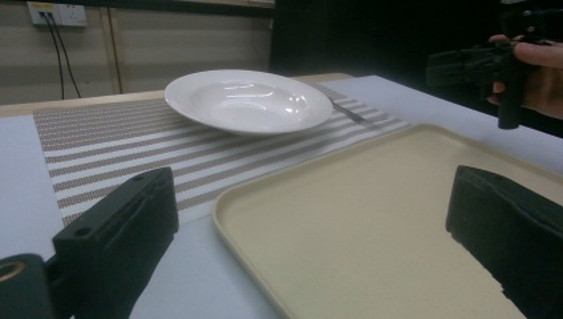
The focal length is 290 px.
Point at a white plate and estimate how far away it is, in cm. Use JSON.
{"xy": [244, 103], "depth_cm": 42.6}
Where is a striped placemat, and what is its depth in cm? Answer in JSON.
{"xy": [112, 141], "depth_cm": 30.4}
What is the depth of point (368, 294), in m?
0.186
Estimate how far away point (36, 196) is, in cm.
22.3
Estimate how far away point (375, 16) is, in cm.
109.7
